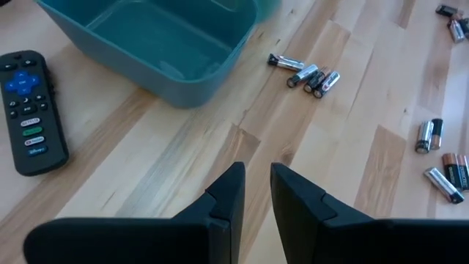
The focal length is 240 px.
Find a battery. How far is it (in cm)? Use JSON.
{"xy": [277, 61], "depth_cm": 32.5}
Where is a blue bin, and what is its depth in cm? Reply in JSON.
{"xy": [170, 42], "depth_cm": 30.9}
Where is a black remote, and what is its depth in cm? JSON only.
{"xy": [39, 149], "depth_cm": 21.5}
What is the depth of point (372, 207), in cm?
27.9
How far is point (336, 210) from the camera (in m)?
0.064
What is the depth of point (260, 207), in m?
0.254
